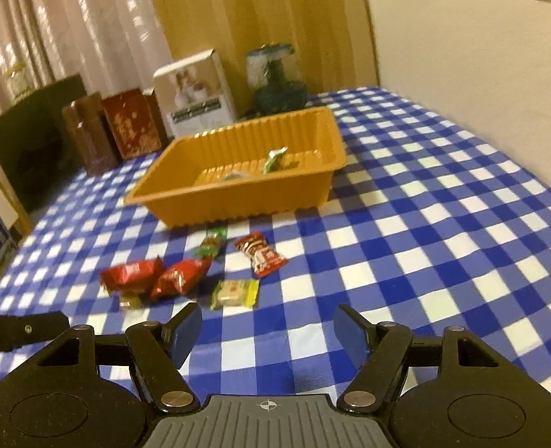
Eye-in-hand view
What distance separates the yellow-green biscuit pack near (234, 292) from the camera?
Roughly 26.6 cm.
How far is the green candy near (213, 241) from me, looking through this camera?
Roughly 33.1 cm.
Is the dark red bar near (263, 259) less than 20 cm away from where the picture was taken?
No.
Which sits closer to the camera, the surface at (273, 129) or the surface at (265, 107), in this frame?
The surface at (273, 129).
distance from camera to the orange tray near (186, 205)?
Roughly 36.1 cm.
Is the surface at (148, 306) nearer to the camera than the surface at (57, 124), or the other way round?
The surface at (148, 306).
